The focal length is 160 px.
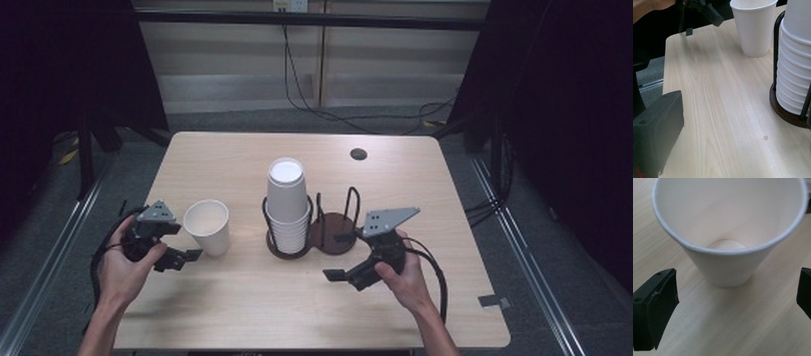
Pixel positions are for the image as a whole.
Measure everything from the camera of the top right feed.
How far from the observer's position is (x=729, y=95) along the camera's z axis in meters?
0.287

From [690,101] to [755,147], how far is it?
141 mm

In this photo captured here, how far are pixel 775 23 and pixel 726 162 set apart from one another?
18.4 cm

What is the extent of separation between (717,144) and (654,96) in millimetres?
1153

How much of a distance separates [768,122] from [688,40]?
32.9cm

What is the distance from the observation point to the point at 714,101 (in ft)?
0.929

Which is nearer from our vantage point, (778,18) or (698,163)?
(778,18)

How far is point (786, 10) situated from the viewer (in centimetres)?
15.8

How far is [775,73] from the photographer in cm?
23.5

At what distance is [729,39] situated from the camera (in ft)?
1.376

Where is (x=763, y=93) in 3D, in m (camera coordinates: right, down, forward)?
(0.072, 0.008, 0.274)

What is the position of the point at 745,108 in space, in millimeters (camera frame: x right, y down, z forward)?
(38, 32, 260)

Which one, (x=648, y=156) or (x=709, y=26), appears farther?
(x=709, y=26)

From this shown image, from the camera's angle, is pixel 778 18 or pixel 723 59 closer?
pixel 778 18

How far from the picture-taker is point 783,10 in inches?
19.17

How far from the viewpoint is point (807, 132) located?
212mm

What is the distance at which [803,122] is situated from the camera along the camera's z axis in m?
0.211
